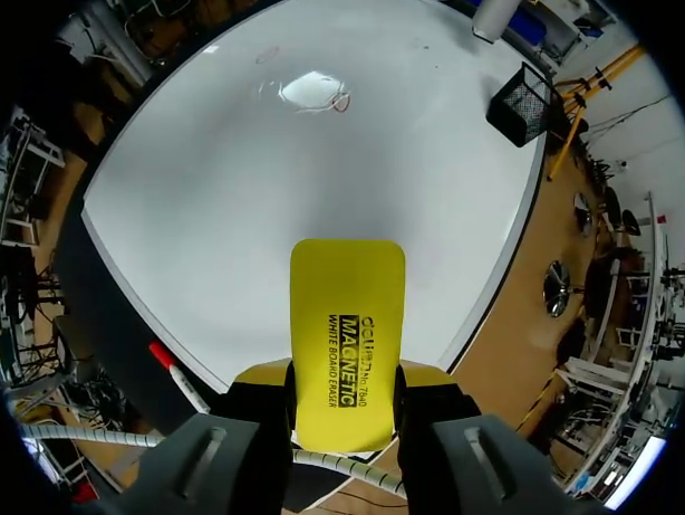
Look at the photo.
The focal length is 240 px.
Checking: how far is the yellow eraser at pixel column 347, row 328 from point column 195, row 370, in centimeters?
22.5 centimetres.

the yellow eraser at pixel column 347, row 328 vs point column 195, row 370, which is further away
Point column 195, row 370.

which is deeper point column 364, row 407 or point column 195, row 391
Point column 195, row 391.

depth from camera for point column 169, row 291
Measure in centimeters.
20.9 centimetres.

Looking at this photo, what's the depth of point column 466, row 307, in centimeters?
22.6 centimetres.

